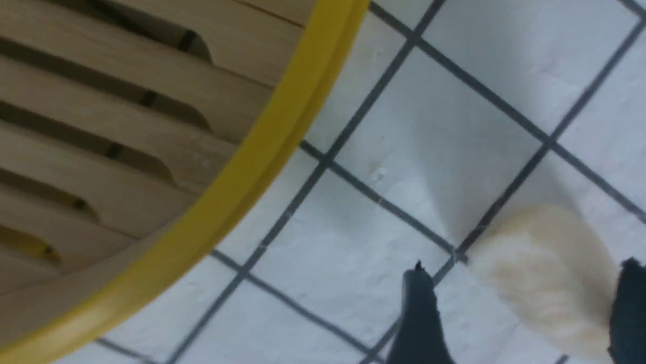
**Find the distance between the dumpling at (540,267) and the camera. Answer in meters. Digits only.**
0.139

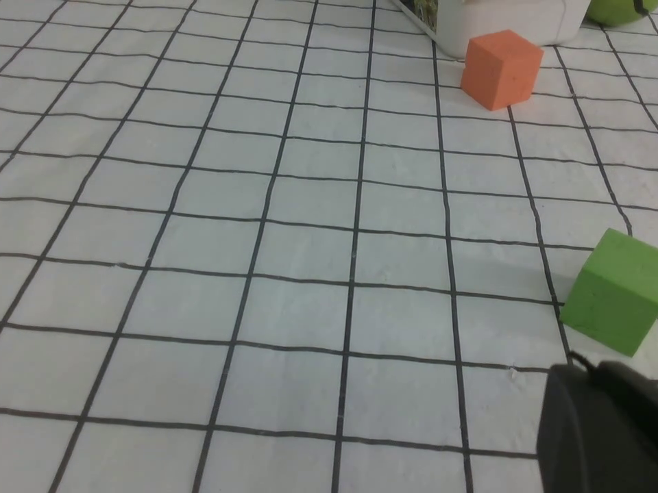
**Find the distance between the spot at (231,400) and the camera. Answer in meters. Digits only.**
0.243

